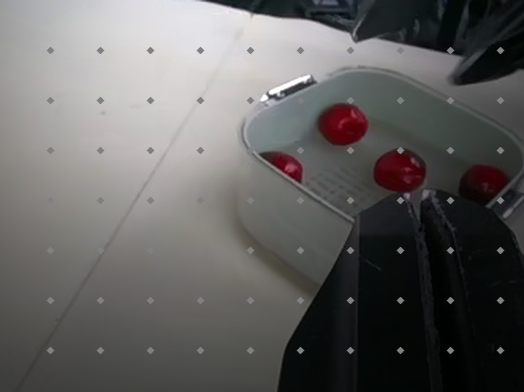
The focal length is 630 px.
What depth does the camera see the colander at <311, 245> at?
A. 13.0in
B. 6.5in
A. 13.0in
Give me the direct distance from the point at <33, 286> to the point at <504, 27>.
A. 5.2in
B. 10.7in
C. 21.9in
B. 10.7in
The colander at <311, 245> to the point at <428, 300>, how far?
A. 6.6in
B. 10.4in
B. 10.4in
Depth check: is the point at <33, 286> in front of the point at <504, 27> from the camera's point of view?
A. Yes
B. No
B. No
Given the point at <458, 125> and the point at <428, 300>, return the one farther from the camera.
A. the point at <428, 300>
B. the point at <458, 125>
B. the point at <458, 125>
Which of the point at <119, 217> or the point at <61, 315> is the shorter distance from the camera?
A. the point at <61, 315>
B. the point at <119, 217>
A. the point at <61, 315>
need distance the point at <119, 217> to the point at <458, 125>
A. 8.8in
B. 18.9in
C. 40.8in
A. 8.8in
